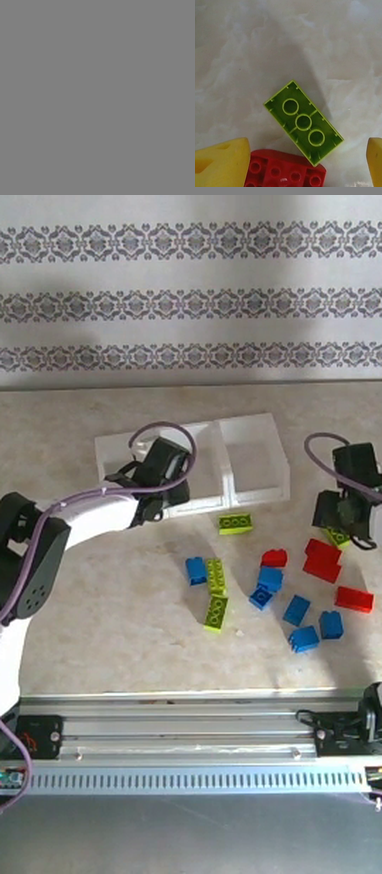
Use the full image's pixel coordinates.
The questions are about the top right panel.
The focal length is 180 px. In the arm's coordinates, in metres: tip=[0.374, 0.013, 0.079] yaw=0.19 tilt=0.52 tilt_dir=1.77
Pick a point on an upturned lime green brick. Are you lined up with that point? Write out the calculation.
Upturned lime green brick: pixel (303, 123)
Where the gripper would land: (308, 127)
Offset right in the image ≈ -0.005 m
Offset up in the image ≈ 0.002 m
Image right, in the arm's axes = (cos(yaw), sin(yaw)) = (cos(0.19), sin(0.19)) = (0.982, 0.189)
Image up, in the arm's axes = (-sin(yaw), cos(yaw)) = (-0.189, 0.982)
Move = offset right × image right + offset up × image up = -0.005 × (0.982, 0.189) + 0.002 × (-0.189, 0.982) = (-0.005, 0.001) m
New position = tip + move = (0.374, 0.013) + (-0.005, 0.001) = (0.369, 0.014) m
Length of the move = √((-0.005)² + 0.001²) = 0.005 m
Lined up (within 0.02 m)? 0.005 < 0.02, so yes
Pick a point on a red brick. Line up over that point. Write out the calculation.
Red brick: pixel (282, 170)
Where the gripper would land: (308, 127)
Offset right in the image ≈ -0.021 m
Offset up in the image ≈ -0.035 m
Image right, in the arm's axes = (cos(yaw), sin(yaw)) = (cos(0.19), sin(0.19)) = (0.982, 0.189)
Image up, in the arm's axes = (-sin(yaw), cos(yaw)) = (-0.189, 0.982)
Move = offset right × image right + offset up × image up = -0.021 × (0.982, 0.189) + (-0.035) × (-0.189, 0.982) = (-0.014, -0.038) m
New position = tip + move = (0.374, 0.013) + (-0.014, -0.038) = (0.360, -0.025) m
Length of the move = √((-0.014)² + (-0.038)²) = 0.040 m
Already lined up (within 0.02 m)? 0.040 ≥ 0.02, so no
